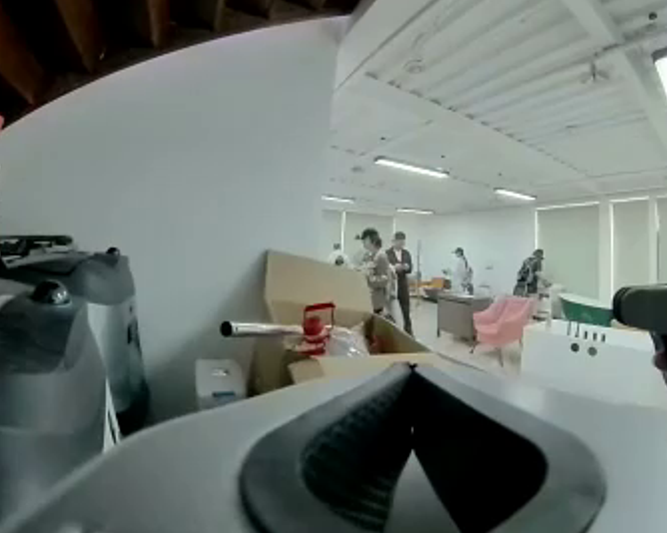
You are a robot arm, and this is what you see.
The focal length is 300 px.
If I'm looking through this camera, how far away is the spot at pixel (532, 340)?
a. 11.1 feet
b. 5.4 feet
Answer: a. 11.1 feet
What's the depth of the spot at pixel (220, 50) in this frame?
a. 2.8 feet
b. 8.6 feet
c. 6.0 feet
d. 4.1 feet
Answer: d. 4.1 feet
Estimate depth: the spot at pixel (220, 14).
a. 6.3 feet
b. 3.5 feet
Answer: b. 3.5 feet
